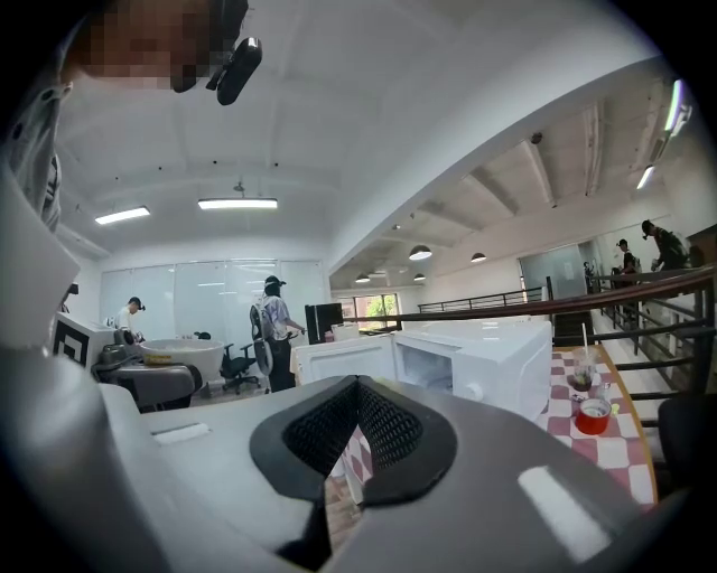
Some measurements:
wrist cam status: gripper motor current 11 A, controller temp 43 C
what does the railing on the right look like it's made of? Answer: It looks like dark metal bars with a brownish top rail.
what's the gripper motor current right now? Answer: The gripper motor current is 11 A.
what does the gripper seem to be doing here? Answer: Working around an open white appliance
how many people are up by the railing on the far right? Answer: Two people
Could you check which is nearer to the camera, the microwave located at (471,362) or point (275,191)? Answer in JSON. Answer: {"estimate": "microwave located at (471,362)"}
